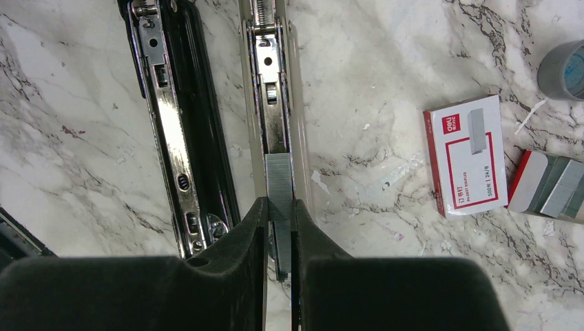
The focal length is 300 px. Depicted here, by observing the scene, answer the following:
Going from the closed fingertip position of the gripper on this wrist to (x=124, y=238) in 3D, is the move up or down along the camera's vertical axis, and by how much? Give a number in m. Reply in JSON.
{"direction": "down", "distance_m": 0.029}

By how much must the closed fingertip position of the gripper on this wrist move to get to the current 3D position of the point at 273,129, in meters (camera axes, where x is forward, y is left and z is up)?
(0.001, 0.005, 0.038)

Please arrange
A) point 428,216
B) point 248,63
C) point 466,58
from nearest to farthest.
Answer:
point 248,63, point 466,58, point 428,216

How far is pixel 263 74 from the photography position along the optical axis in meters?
0.145

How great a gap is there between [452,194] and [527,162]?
47 mm

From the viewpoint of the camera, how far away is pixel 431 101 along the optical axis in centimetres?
17.7

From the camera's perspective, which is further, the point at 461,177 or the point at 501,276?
the point at 501,276

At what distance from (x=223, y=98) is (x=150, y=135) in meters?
0.052

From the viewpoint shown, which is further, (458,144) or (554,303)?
(554,303)

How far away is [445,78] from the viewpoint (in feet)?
0.570

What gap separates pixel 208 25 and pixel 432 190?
169 mm

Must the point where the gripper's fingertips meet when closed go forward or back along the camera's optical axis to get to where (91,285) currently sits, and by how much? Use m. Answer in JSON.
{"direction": "back", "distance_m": 0.117}

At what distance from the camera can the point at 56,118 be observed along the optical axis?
0.597 feet

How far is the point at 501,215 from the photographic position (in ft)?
0.641

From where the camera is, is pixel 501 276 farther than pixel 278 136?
Yes

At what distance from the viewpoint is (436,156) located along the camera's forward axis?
0.177 m

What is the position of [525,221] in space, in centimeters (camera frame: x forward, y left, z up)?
(19.6, -15.4, -3.6)

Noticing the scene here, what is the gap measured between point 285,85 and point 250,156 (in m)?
0.057

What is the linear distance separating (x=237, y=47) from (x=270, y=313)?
0.181 metres

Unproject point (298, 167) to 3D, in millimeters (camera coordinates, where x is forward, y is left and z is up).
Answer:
(176, -3, 0)

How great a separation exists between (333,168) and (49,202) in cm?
18.9

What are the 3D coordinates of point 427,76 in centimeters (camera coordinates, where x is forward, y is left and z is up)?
(17.4, -7.8, 5.3)

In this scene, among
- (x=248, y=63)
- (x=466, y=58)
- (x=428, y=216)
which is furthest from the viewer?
(x=428, y=216)

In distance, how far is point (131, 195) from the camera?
19.4 cm

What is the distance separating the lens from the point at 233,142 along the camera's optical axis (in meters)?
0.185

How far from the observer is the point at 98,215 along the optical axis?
19.8cm

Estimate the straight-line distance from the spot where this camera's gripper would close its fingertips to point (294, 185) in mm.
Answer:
13
